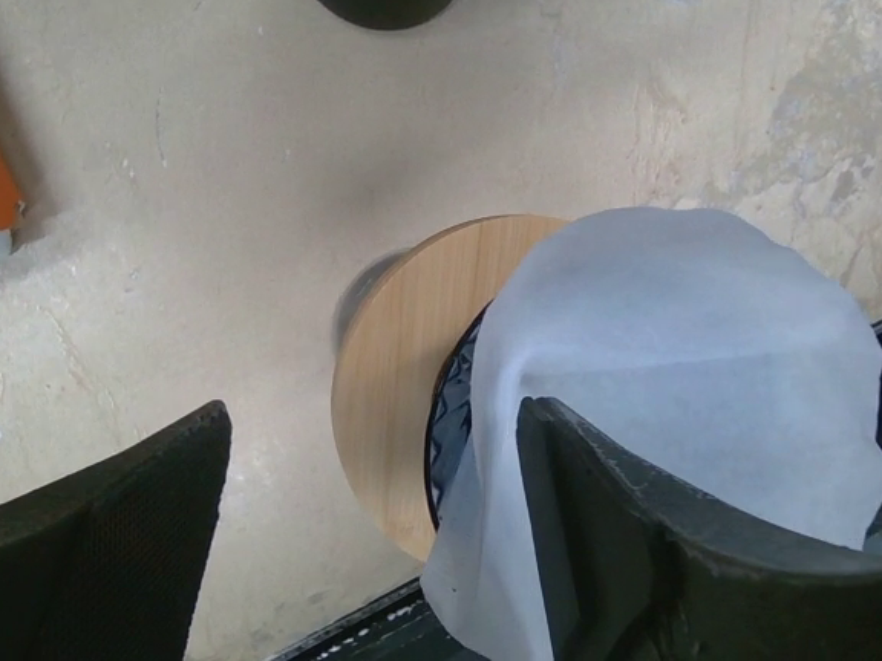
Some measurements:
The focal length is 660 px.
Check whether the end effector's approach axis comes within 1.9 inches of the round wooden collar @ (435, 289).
yes
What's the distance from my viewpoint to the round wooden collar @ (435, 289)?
~7.8 inches
